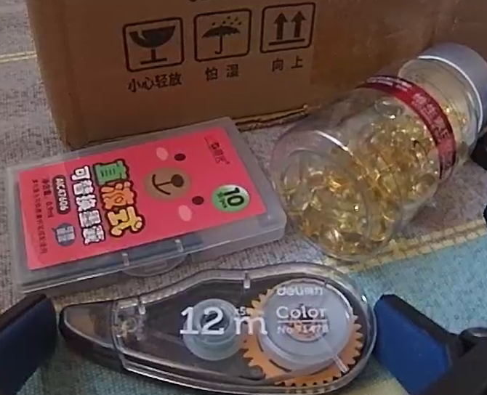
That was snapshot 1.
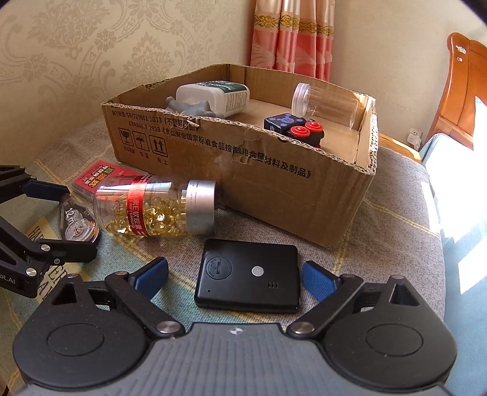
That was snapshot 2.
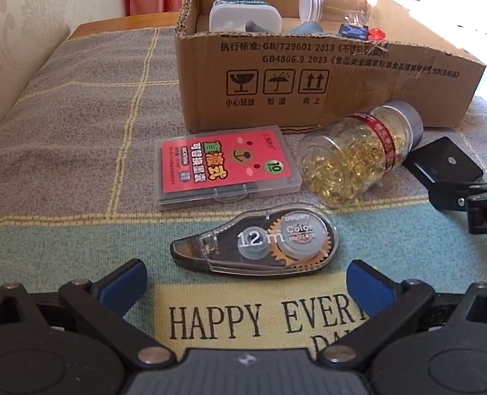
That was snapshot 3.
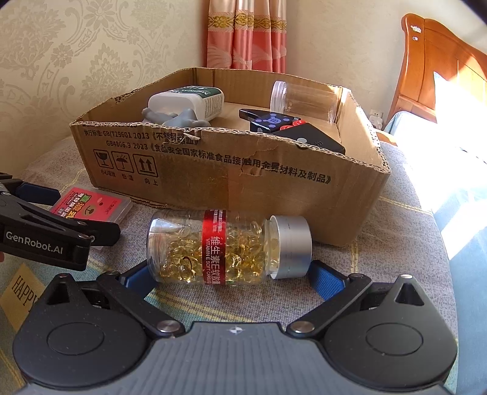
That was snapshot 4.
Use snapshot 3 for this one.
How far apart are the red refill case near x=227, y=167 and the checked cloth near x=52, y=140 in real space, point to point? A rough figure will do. 14 centimeters
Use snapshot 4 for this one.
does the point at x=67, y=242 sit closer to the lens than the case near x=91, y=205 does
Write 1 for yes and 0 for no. 1
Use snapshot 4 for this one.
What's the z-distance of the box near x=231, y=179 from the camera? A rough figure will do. 14 centimeters
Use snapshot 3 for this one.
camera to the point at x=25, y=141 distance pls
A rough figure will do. 21 centimeters
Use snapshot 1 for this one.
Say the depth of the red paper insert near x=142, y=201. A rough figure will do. 17 centimeters
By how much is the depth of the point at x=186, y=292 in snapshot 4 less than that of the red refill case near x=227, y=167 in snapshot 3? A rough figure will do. 5 centimeters
